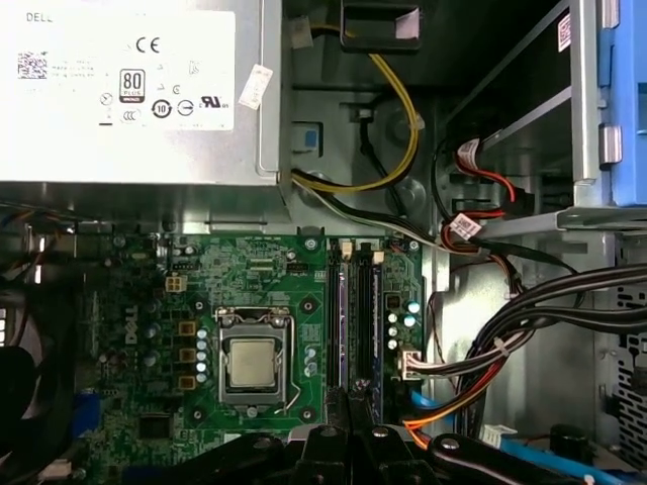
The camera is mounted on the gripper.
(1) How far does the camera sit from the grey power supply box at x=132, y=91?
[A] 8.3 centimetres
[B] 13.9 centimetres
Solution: B
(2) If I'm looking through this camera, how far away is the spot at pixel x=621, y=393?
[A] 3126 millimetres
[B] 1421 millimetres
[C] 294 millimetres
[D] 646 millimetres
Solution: C
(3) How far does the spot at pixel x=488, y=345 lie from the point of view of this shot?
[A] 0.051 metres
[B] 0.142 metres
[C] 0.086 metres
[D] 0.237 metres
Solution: D
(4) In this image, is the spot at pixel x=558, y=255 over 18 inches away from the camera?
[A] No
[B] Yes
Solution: A
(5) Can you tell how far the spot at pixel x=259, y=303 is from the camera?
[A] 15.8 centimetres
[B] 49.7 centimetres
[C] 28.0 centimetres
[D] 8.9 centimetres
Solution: C
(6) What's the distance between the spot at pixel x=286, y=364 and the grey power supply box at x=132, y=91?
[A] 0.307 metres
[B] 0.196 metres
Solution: B
